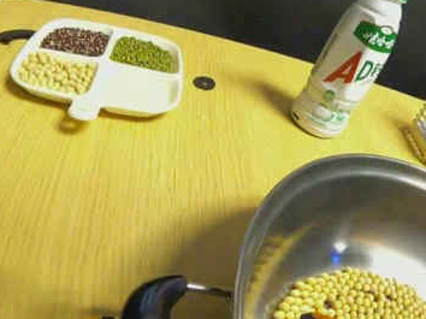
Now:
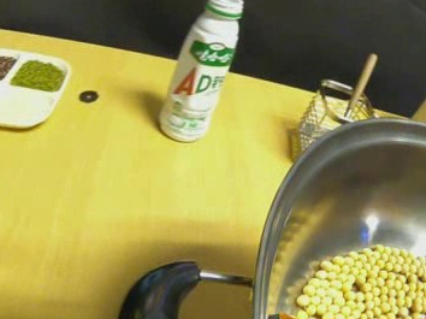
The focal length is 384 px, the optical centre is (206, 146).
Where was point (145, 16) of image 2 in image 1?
[228, 2]
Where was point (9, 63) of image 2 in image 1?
[99, 37]
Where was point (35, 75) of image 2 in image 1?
[138, 53]
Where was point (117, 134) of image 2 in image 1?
[254, 126]
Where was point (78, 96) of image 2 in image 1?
[193, 82]
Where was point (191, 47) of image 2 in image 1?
[357, 29]
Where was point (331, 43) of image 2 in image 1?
[408, 44]
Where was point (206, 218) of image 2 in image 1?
hidden
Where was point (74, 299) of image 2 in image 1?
out of view
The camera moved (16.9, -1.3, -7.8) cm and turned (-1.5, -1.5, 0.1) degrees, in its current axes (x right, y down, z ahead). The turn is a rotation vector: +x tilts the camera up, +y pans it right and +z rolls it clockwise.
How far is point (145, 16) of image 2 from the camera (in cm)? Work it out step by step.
In image 1: (228, 2)
Lens distortion: too large to triangulate
Depth by eye ≈ 65.5 cm
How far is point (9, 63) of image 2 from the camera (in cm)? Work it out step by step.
In image 1: (99, 37)
Lens distortion: too large to triangulate
Depth by eye ≈ 47.2 cm
